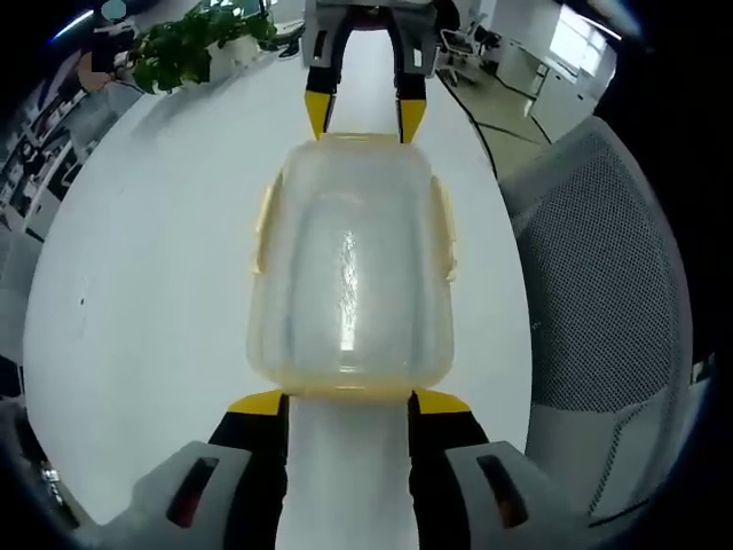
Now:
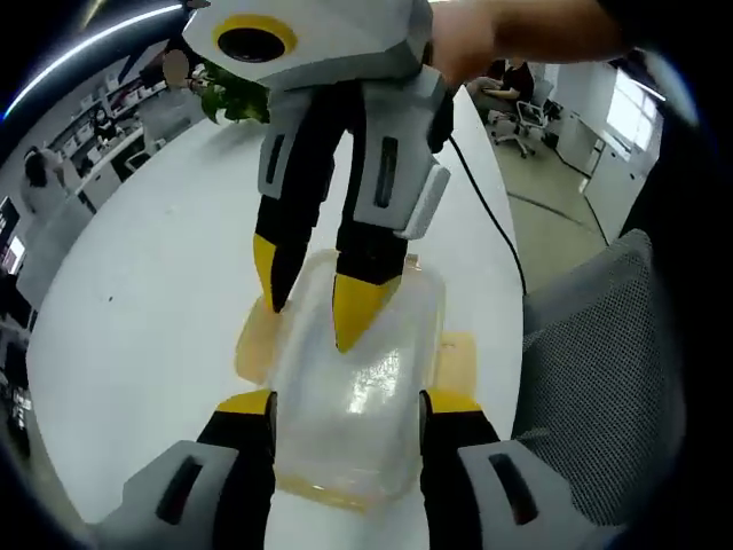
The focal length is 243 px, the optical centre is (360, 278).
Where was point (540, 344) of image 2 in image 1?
[525, 222]
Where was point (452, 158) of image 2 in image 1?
hidden
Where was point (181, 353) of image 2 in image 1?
[168, 318]
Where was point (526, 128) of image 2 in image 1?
[462, 57]
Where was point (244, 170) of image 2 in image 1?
[190, 127]
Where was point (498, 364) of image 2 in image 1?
[495, 239]
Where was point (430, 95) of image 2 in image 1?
moved
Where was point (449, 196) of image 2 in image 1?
hidden
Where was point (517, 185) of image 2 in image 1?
hidden
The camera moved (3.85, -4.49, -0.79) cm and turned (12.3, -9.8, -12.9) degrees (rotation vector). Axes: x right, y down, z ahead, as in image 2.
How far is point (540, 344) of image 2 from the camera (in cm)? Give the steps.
Same point in image 1: (525, 222)
Lens distortion: too large to triangulate
Estimated depth ≈ 21.8 cm
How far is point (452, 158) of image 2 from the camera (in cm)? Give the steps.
Same point in image 1: hidden, so can't triangulate
Estimated depth ≈ 41.3 cm
